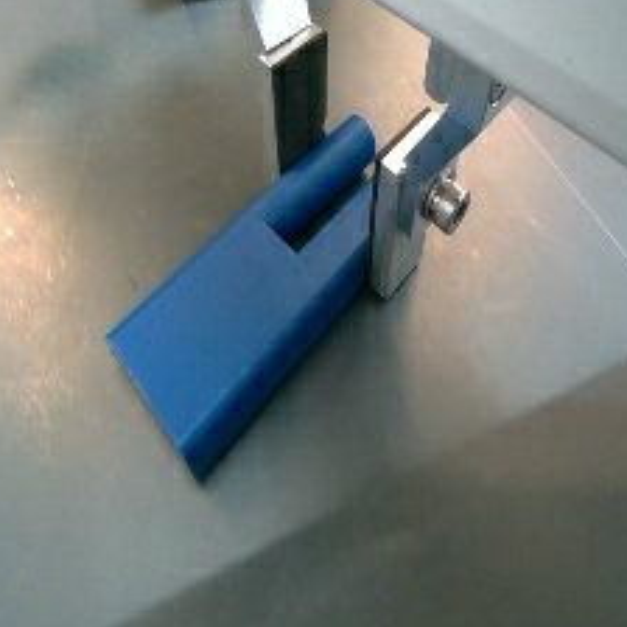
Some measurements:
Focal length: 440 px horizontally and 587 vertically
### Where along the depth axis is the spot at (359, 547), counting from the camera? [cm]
10.7 centimeters or so.

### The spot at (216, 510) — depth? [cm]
Depth: 11.2 centimeters.

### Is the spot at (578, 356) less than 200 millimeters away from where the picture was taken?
Yes.

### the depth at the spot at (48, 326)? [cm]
The depth is 13.6 centimeters.

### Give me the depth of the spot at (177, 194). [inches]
Roughly 6.3 inches.

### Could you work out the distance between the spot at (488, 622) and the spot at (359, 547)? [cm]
Around 3.1 centimeters.

